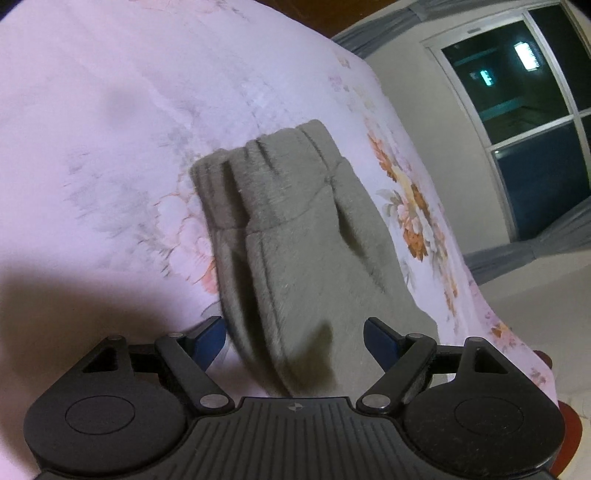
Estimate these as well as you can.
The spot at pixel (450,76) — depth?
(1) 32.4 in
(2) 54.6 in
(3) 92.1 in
(2)
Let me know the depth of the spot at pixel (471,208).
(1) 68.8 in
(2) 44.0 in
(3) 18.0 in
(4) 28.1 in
(1)
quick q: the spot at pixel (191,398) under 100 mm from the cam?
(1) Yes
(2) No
(1)
